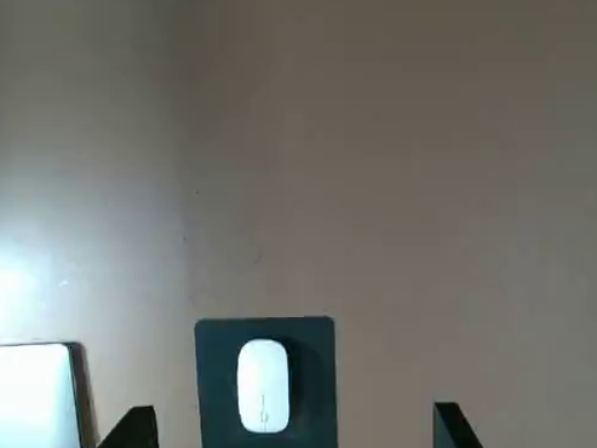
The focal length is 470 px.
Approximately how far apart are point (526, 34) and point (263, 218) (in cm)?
35.1

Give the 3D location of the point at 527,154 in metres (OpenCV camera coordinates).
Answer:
(0.254, -0.077, 0.509)

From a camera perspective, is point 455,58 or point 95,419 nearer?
point 455,58

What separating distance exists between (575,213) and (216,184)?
40.7cm

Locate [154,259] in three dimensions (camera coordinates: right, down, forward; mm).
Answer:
(-165, 42, 547)

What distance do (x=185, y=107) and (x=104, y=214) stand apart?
0.505 feet

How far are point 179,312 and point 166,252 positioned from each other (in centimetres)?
7.2

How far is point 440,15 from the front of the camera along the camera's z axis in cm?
50.5

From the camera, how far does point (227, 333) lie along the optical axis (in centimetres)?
54.9

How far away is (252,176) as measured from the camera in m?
0.532

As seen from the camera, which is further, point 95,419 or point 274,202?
point 95,419

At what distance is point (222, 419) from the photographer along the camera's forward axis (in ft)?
1.829

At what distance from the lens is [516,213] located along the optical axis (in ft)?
1.688

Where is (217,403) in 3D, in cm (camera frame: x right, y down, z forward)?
(-9.6, 21.5, 55.6)

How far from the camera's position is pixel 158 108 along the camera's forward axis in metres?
0.534

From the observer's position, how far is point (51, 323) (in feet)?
1.841

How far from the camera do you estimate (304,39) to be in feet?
1.696

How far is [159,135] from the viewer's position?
0.536 metres

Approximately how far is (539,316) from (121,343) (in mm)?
489

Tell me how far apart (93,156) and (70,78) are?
0.089 m

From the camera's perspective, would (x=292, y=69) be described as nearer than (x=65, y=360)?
Yes
